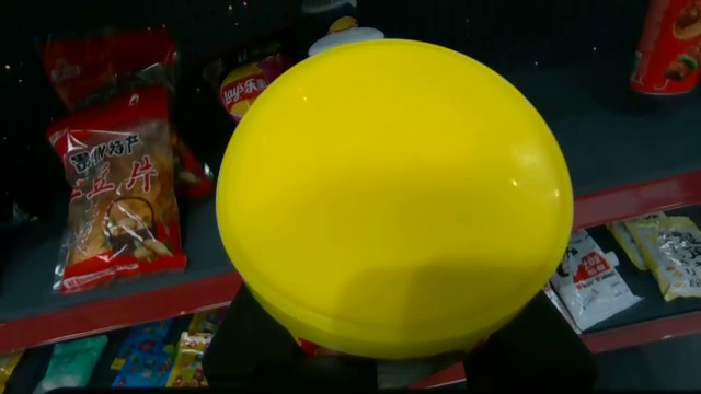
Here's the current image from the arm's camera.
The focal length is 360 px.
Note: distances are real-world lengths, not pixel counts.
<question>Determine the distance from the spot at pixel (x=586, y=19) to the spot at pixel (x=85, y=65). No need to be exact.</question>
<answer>About 79 cm.</answer>
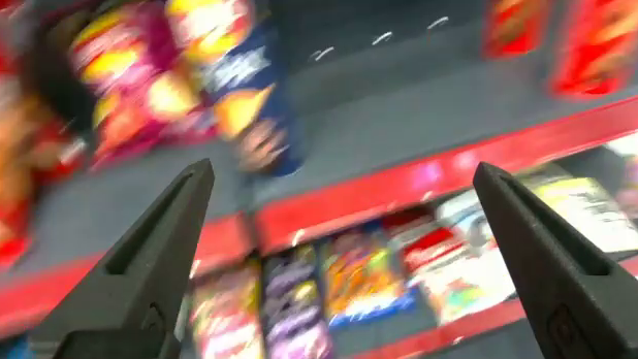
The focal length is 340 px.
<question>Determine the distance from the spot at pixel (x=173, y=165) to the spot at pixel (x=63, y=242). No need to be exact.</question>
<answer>About 13 cm.</answer>
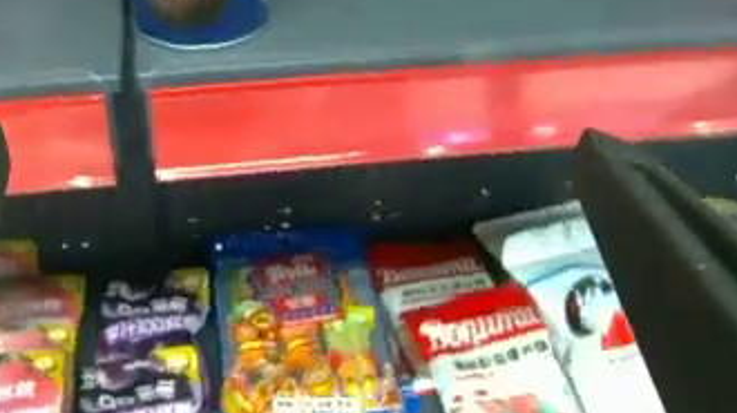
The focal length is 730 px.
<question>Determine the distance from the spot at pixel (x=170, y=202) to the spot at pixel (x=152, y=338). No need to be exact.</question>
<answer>About 14 cm.</answer>
